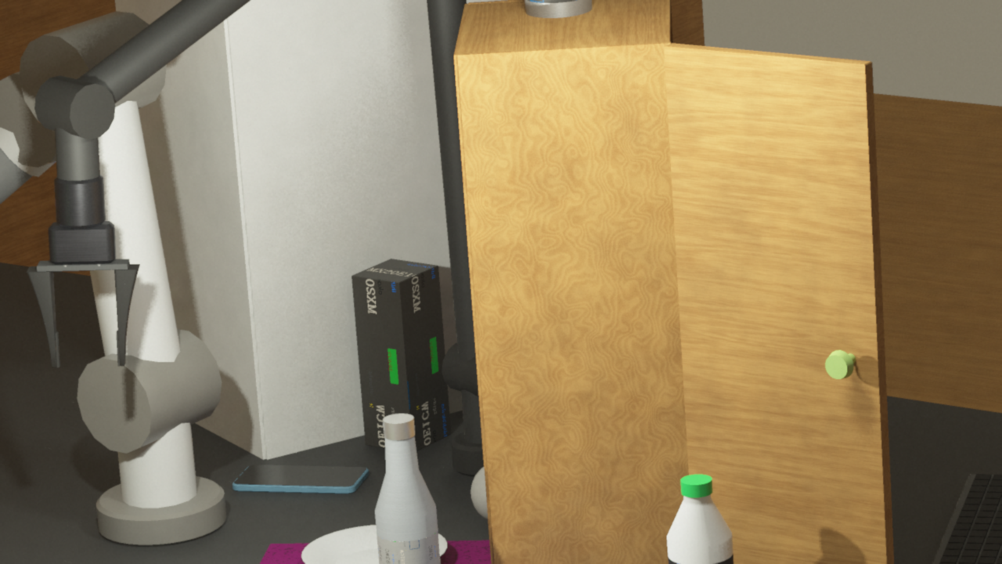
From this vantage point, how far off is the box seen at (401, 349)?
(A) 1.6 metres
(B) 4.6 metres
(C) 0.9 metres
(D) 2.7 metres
(B)
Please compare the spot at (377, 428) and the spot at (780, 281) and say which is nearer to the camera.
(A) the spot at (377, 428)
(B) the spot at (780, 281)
(B)
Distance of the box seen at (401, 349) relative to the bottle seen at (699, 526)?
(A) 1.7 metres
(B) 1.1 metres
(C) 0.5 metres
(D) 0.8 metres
(D)
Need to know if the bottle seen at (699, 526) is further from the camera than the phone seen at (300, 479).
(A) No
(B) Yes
(A)
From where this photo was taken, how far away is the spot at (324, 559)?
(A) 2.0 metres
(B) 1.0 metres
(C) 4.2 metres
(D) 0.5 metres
(C)
